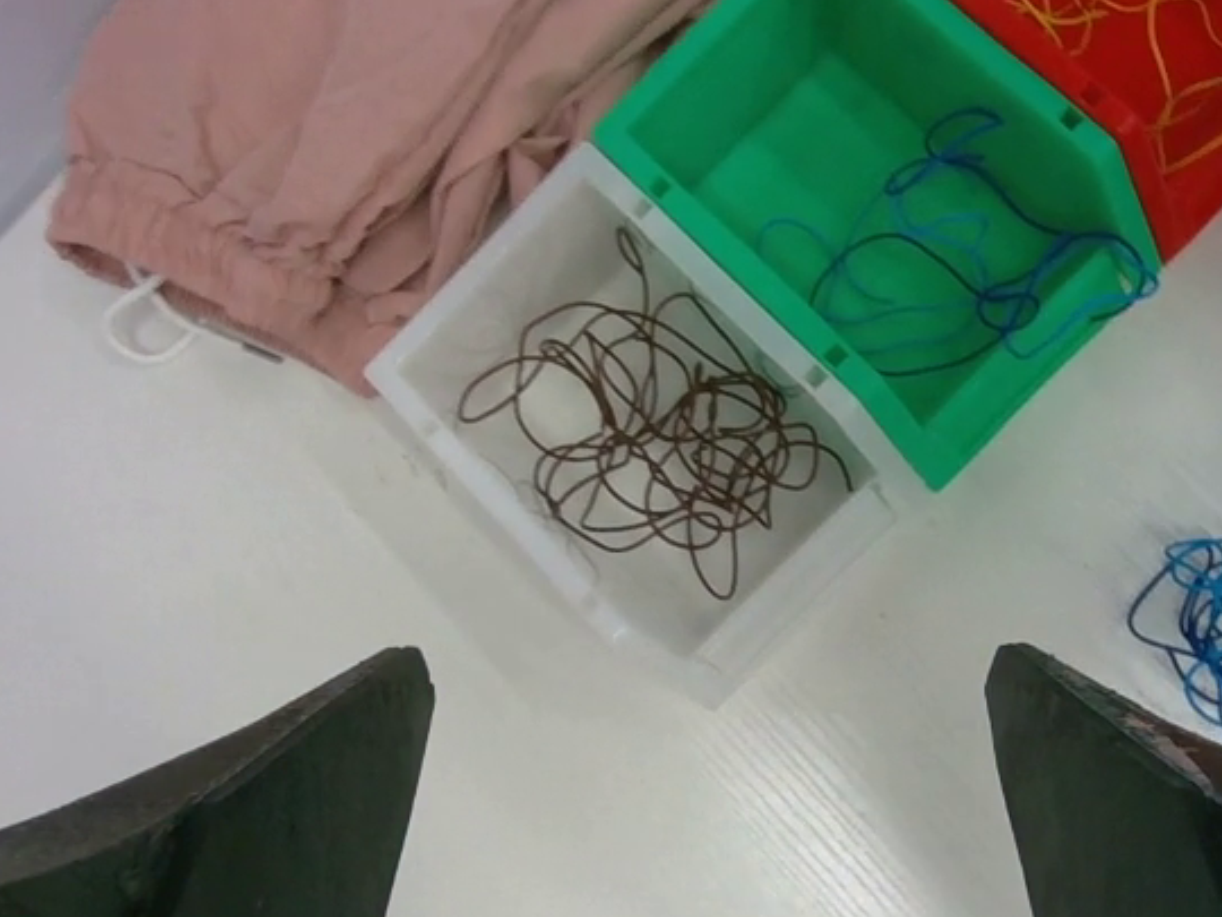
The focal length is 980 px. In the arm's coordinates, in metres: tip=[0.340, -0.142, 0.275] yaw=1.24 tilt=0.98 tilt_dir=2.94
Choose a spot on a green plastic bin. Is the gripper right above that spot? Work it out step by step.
Green plastic bin: at (766, 127)
Going straight down, the gripper lands at: (831, 637)
Gap right in the picture ≈ -0.023 m
Gap up in the picture ≈ 0.219 m
Picture right, in the arm's axes = (cos(yaw), sin(yaw)) = (cos(1.24), sin(1.24)) = (0.325, 0.946)
Picture up, in the arm's axes = (-sin(yaw), cos(yaw)) = (-0.946, 0.325)
Move = gap right · picture right + gap up · picture up = -0.023 · (0.325, 0.946) + 0.219 · (-0.946, 0.325) = (-0.215, 0.049) m
Target = tip + move = (0.340, -0.142) + (-0.215, 0.049) = (0.125, -0.093) m
Length of the move = √((-0.215)² + 0.049²) = 0.221 m
Lined up (within 0.02 m)? 0.221 ≥ 0.02, so no
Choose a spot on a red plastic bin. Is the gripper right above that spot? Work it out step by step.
Red plastic bin: at (1114, 46)
Going straight down, the gripper lands at: (831, 637)
Gap right in the picture ≈ 0.120 m
Gap up in the picture ≈ 0.239 m
Picture right, in the arm's axes = (cos(yaw), sin(yaw)) = (cos(1.24), sin(1.24)) = (0.325, 0.946)
Picture up, in the arm's axes = (-sin(yaw), cos(yaw)) = (-0.946, 0.325)
Move = gap right · picture right + gap up · picture up = 0.120 · (0.325, 0.946) + 0.239 · (-0.946, 0.325) = (-0.187, 0.191) m
Target = tip + move = (0.340, -0.142) + (-0.187, 0.191) = (0.153, 0.049) m
Length of the move = √((-0.187)² + 0.191²) = 0.267 m
Lined up (within 0.02 m)? 0.267 ≥ 0.02, so no
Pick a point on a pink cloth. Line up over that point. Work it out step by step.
Pink cloth: at (313, 127)
Going straight down, the gripper lands at: (831, 637)
Gap right in the picture ≈ -0.191 m
Gap up in the picture ≈ 0.199 m
Picture right, in the arm's axes = (cos(yaw), sin(yaw)) = (cos(1.24), sin(1.24)) = (0.325, 0.946)
Picture up, in the arm's axes = (-sin(yaw), cos(yaw)) = (-0.946, 0.325)
Move = gap right · picture right + gap up · picture up = -0.191 · (0.325, 0.946) + 0.199 · (-0.946, 0.325) = (-0.250, -0.116) m
Target = tip + move = (0.340, -0.142) + (-0.250, -0.116) = (0.090, -0.258) m
Length of the move = √((-0.250)² + (-0.116)²) = 0.276 m
Already lined up (within 0.02 m)? 0.276 ≥ 0.02, so no
